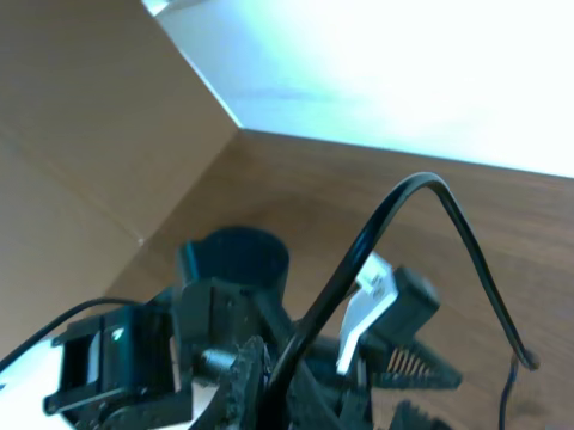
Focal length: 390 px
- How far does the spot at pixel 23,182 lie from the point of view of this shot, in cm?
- 79.3 cm.
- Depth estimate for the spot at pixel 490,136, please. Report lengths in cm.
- 60.3 cm.
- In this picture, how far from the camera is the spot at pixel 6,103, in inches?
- 29.2 in.
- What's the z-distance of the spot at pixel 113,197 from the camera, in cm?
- 92.5 cm.
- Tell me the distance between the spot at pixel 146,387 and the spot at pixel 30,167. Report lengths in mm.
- 750 mm.
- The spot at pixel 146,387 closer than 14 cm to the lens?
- No.
